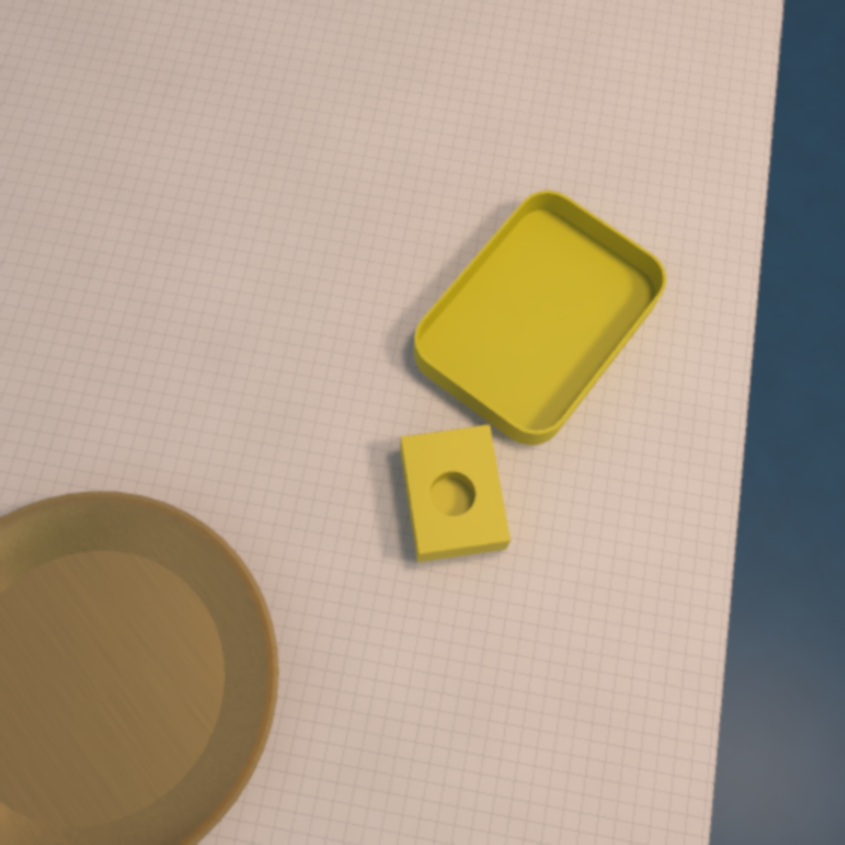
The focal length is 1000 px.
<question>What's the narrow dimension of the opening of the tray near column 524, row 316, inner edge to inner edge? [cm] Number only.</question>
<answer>10.4</answer>
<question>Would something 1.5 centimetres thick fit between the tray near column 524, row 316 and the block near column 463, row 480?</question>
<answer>No.</answer>
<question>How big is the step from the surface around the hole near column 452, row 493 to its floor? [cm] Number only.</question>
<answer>1.4</answer>
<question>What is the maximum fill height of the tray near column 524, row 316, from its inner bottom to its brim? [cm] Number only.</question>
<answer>2.1</answer>
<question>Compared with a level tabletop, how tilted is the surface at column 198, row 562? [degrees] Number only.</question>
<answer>23</answer>
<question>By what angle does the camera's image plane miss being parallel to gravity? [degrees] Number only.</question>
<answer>71</answer>
